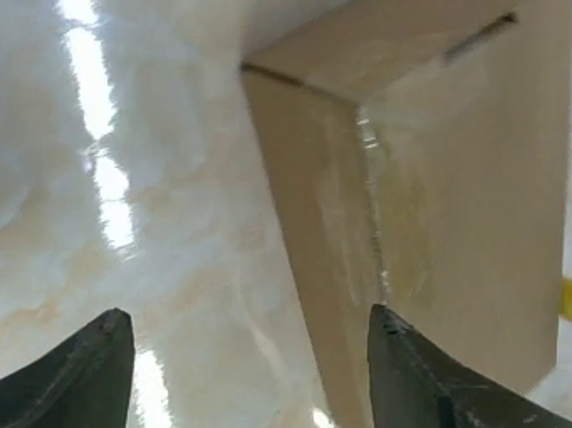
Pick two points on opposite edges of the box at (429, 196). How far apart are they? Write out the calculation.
Actual size: about 9.9 cm
Opposite edges: (284, 235), (565, 161)
Size in the image = sqrt((565 - 284)^2 + (235 - 161)^2) = 291 px
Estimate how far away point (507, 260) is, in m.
0.23
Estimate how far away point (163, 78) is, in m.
0.18
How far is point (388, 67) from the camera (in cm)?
16.6
